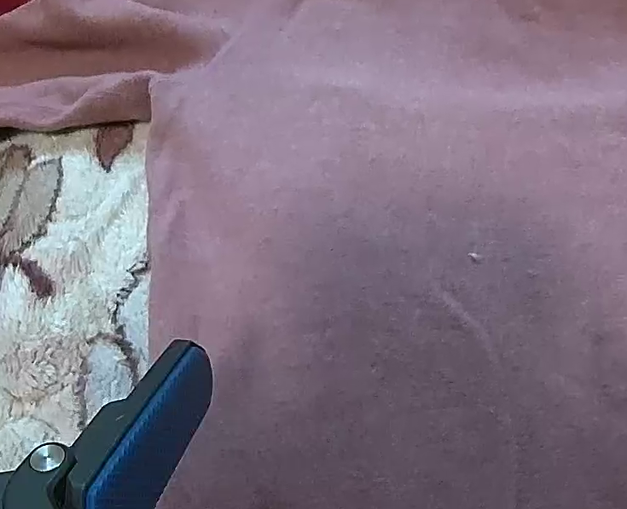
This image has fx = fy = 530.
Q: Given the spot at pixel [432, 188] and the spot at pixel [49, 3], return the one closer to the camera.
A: the spot at pixel [432, 188]
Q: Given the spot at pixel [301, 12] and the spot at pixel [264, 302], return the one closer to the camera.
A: the spot at pixel [264, 302]
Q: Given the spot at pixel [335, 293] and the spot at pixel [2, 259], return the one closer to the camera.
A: the spot at pixel [335, 293]
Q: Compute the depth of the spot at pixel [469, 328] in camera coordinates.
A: 6.1in
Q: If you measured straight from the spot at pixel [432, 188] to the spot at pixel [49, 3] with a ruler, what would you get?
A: 9.4in
